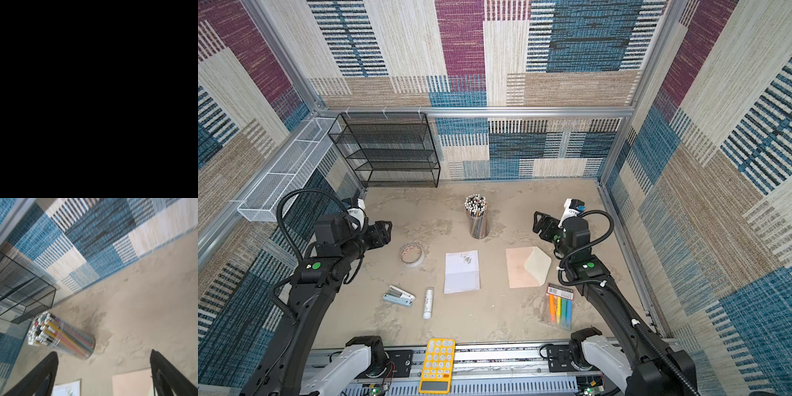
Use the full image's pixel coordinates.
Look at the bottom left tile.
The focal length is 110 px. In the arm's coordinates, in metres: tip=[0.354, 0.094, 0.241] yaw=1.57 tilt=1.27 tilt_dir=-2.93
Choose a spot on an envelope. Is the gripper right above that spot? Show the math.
Envelope: at (131, 384)
Going straight down, the gripper lands at: (165, 385)
Offset right in the picture: about -0.076 m
Offset up in the picture: about 0.005 m
Picture right, in the arm's axes = (cos(yaw), sin(yaw)) = (cos(1.57), sin(1.57)) = (0.001, 1.000)
Picture up, in the arm's axes = (-sin(yaw), cos(yaw)) = (-1.000, 0.001)
Move = offset right * picture right + offset up * picture up = -0.076 * (0.001, 1.000) + 0.005 * (-1.000, 0.001) = (-0.005, -0.076) m
New position = tip + move = (0.354, 0.094) + (-0.005, -0.076) = (0.349, 0.018) m
Length of the move = sqrt((-0.005)^2 + (-0.076)^2) = 0.076 m
Lined up (within 0.02 m)? 0.076 >= 0.02, so no
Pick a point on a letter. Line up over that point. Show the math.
Letter: at (67, 388)
Going straight down, the gripper lands at: (165, 385)
Offset right in the picture: about -0.295 m
Offset up in the picture: about 0.010 m (as if seen from straight overhead; perspective puts the point's pixel below the landing spot)
Picture right, in the arm's axes = (cos(yaw), sin(yaw)) = (cos(1.57), sin(1.57)) = (0.001, 1.000)
Picture up, in the arm's axes = (-sin(yaw), cos(yaw)) = (-1.000, 0.001)
Move = offset right * picture right + offset up * picture up = -0.295 * (0.001, 1.000) + 0.010 * (-1.000, 0.001) = (-0.010, -0.295) m
New position = tip + move = (0.354, 0.094) + (-0.010, -0.295) = (0.344, -0.201) m
Length of the move = sqrt((-0.010)^2 + (-0.295)^2) = 0.295 m
Lined up before the move (within 0.02 m)? 0.295 >= 0.02, so no
